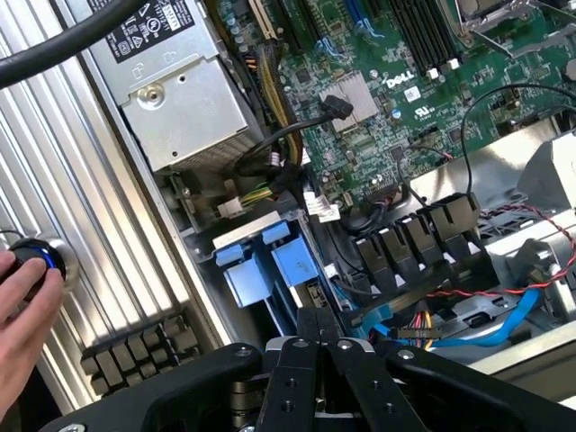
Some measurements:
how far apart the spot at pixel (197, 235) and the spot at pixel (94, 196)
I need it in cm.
22.1

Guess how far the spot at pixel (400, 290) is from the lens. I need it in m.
0.200

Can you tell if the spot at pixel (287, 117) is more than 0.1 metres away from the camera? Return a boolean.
true

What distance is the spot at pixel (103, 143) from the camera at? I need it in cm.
38.0

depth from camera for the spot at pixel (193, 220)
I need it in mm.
234

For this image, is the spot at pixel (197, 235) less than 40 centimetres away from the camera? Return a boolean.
true

